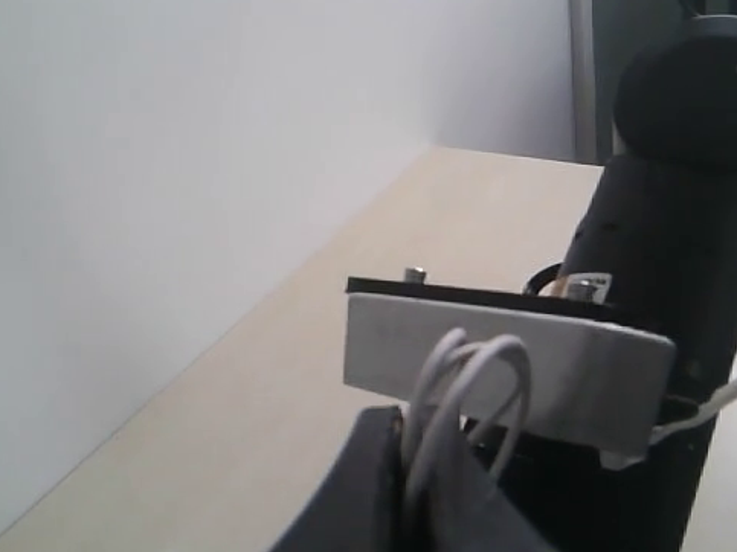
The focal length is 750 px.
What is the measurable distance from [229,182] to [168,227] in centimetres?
9.4

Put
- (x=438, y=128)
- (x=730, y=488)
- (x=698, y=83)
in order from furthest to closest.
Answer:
(x=438, y=128) > (x=730, y=488) > (x=698, y=83)

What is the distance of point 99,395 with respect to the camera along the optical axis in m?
0.76

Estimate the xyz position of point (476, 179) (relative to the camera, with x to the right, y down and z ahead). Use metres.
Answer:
(0.156, -0.139, 1.071)

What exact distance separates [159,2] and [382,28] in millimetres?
372

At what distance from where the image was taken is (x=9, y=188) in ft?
2.10

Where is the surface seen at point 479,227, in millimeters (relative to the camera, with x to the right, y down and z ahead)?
(145, -62, 967)

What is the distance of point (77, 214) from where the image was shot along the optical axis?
0.70 m

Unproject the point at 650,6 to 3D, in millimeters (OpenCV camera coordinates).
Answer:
(1182, -1128, 3107)

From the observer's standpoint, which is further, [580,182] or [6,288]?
[580,182]

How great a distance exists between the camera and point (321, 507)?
0.284 ft

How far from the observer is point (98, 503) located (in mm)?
716

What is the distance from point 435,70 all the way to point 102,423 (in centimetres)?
69.9

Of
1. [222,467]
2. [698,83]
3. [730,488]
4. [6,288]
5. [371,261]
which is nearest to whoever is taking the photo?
[698,83]

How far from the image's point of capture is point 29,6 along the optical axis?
621mm

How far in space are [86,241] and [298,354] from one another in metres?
0.25

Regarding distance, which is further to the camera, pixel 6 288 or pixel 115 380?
pixel 115 380

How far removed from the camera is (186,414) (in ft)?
2.60

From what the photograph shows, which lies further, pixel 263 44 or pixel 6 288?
pixel 263 44

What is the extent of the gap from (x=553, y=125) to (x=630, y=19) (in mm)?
1773

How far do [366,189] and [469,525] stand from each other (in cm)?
99.0

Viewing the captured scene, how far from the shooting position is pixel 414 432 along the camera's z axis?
0.344 ft

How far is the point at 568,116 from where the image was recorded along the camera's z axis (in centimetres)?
162.9
